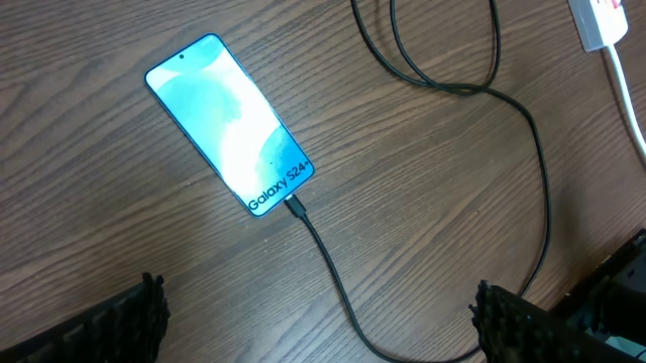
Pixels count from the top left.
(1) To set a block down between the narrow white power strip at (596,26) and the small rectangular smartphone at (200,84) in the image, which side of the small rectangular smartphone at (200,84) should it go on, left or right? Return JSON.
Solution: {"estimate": "right"}
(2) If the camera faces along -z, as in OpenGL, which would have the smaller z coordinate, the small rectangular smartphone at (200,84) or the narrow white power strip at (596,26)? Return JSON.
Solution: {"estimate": "the narrow white power strip"}
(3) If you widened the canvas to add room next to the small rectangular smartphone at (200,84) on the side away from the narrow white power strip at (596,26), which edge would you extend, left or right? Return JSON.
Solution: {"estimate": "left"}
